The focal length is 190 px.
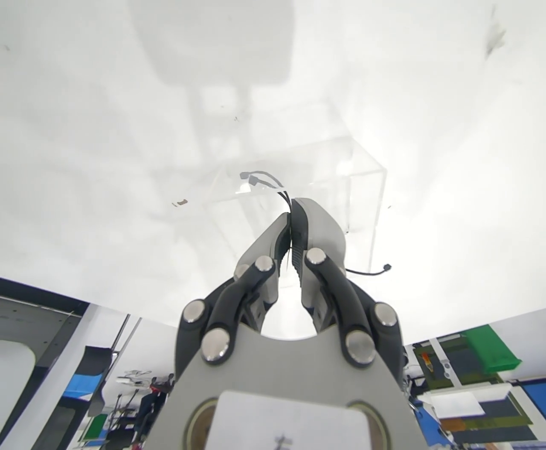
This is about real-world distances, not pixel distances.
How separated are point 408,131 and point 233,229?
150 millimetres

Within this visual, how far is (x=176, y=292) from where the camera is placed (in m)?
0.218

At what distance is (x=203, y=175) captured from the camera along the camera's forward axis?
13.2 centimetres

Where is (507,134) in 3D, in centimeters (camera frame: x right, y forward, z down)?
(14.9, 13.0, -5.2)

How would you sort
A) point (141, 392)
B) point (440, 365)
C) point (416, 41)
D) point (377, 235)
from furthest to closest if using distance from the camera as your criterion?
point (141, 392) → point (440, 365) → point (377, 235) → point (416, 41)

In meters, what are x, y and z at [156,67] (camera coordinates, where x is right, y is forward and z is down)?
(-0.066, 0.094, -0.071)

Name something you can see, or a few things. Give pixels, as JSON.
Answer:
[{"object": "clear box", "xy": [332, 187]}]

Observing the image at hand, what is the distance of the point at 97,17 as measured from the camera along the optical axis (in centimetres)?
8.2

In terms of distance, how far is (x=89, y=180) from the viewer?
12.8 cm

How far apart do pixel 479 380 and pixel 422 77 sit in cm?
267.0

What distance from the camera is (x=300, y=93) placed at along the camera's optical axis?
0.106 metres

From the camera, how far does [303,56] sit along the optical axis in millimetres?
96

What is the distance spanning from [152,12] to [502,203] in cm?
27.9

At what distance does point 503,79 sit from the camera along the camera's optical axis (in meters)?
0.109

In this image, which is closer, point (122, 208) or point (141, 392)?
point (122, 208)

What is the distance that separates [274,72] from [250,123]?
2.9 cm

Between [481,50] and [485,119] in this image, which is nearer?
[481,50]

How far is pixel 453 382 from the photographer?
4.771 feet
